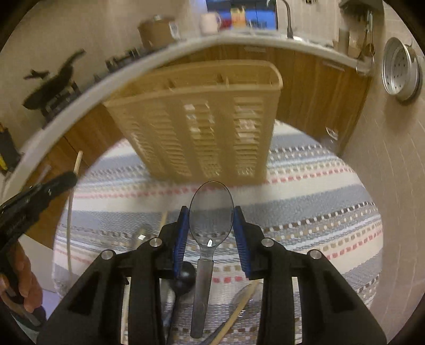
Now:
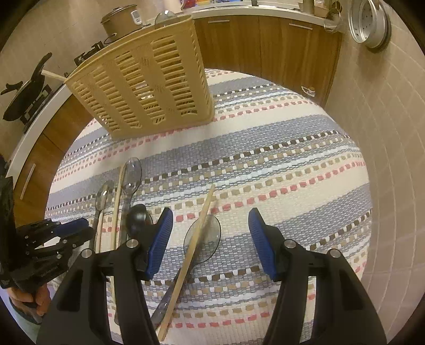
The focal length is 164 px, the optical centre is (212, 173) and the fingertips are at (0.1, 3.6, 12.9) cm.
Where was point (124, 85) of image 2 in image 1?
[185, 133]
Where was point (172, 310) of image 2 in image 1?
out of view
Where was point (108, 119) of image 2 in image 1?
[153, 158]
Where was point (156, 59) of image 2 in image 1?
[234, 117]
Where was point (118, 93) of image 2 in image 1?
[175, 138]
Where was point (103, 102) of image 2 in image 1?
[152, 141]
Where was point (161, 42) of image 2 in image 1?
[245, 101]
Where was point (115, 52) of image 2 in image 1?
[186, 96]
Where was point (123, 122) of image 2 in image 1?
[170, 166]
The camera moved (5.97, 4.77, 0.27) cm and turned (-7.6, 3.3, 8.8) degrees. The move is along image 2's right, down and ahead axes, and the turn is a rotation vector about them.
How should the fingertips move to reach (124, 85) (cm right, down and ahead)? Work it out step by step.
Same point in image 1: (185, 133)
Lens distortion: too large to triangulate
Depth ≈ 15.2 cm
Right of the camera ≈ -10.3 cm
Down from the camera ≈ -10.3 cm
Offset = (right, down, depth) − fingertips = (-10.3, -10.3, 15.2) − (0.1, 3.6, 12.9) = (-10.4, -13.9, 2.3) cm
Between the fingers? no
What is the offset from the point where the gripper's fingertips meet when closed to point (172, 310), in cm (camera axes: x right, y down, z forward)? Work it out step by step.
Same point in image 1: out of view, so can't triangulate
Depth ≈ 11.6 cm
Right of the camera ≈ -3.9 cm
Down from the camera ≈ 13.7 cm
Offset = (right, down, depth) − fingertips = (-3.9, 13.7, 11.6) − (0.1, 3.6, 12.9) = (-4.0, 10.1, -1.3) cm
Between the fingers? no
